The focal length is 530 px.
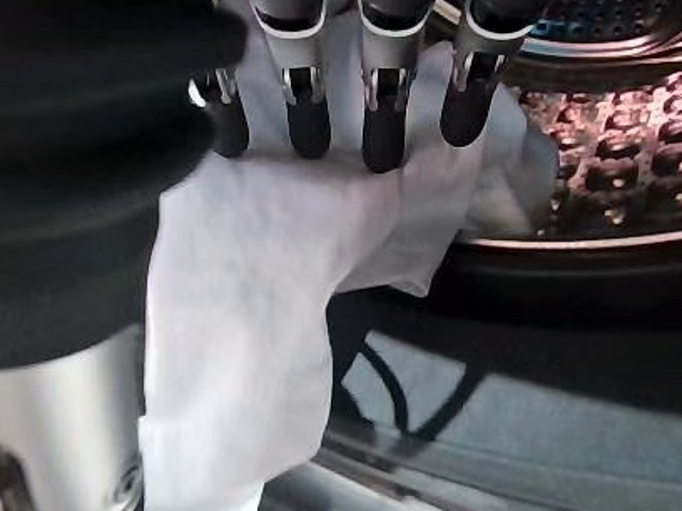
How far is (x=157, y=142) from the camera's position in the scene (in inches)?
2.36

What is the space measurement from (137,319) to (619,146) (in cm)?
51.0

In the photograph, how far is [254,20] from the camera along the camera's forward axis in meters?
0.173

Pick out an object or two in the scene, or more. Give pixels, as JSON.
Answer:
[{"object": "white cloth", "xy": [256, 308]}, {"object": "perforated drum", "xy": [649, 139]}]

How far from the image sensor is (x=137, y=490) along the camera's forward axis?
3.36 inches

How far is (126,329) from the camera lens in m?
0.070

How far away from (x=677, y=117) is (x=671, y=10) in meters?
0.128

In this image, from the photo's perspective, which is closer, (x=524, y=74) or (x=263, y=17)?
(x=263, y=17)

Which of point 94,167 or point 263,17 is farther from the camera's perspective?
point 263,17

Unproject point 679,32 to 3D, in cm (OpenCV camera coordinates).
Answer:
(31.7, -20.8, 51.8)

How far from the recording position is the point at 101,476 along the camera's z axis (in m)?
0.077

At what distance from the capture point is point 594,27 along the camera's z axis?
1.829ft

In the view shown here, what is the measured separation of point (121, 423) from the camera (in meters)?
0.077

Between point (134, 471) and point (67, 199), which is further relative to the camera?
point (134, 471)

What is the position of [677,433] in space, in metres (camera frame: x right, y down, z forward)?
(0.092, 0.049, 0.146)

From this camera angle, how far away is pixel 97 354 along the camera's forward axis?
0.226 feet

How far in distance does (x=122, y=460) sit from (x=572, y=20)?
24.51 inches
